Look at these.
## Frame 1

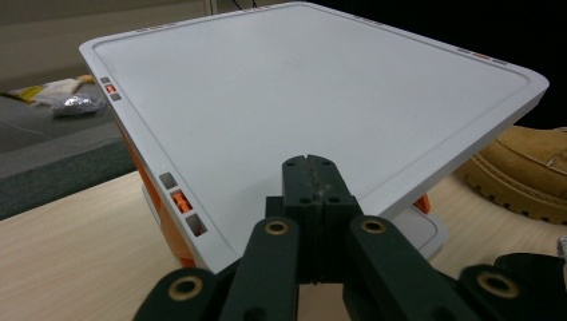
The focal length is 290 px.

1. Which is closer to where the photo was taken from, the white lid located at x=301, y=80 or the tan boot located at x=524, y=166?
Of the tan boot located at x=524, y=166 and the white lid located at x=301, y=80, the one nearer the lens is the white lid.
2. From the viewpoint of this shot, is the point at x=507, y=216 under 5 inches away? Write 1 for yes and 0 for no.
0
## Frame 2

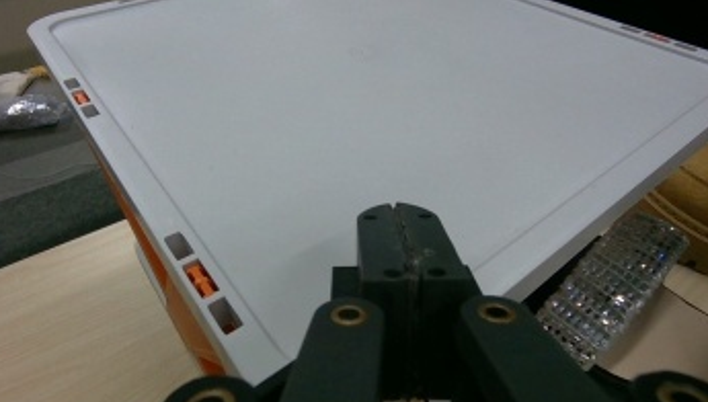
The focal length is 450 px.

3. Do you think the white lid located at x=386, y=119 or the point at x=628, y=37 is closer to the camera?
When the white lid located at x=386, y=119 and the point at x=628, y=37 are compared by distance to the camera, the closer is the white lid located at x=386, y=119.
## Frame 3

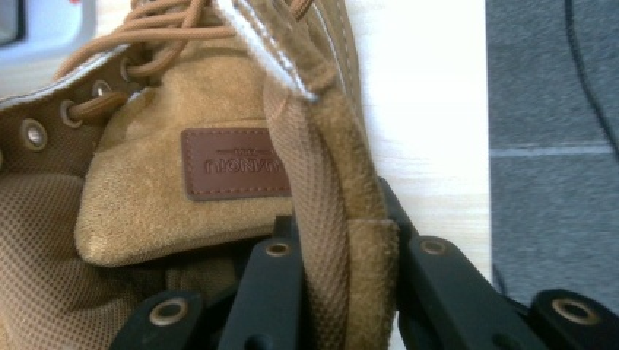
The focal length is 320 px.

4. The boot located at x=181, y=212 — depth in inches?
From the lens, the boot located at x=181, y=212 is about 4.2 inches away.
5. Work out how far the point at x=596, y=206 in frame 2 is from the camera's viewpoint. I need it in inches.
The z-distance from the camera to the point at x=596, y=206 in frame 2 is 4.3 inches.
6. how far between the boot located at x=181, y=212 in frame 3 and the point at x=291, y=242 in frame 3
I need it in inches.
Measured point to point, the boot located at x=181, y=212 in frame 3 and the point at x=291, y=242 in frame 3 are 1.8 inches apart.
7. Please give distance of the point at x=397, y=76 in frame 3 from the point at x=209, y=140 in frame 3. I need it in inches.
A straight line from the point at x=397, y=76 in frame 3 to the point at x=209, y=140 in frame 3 would be 4.9 inches long.
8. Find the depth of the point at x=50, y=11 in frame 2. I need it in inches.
The scene depth at the point at x=50, y=11 in frame 2 is 46.4 inches.
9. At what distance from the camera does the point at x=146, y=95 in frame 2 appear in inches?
The picture puts the point at x=146, y=95 in frame 2 at a depth of 6.9 inches.
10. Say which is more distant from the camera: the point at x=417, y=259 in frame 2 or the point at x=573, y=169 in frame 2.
Ranking the point at x=417, y=259 in frame 2 and the point at x=573, y=169 in frame 2 by depth, the farther comes out as the point at x=573, y=169 in frame 2.
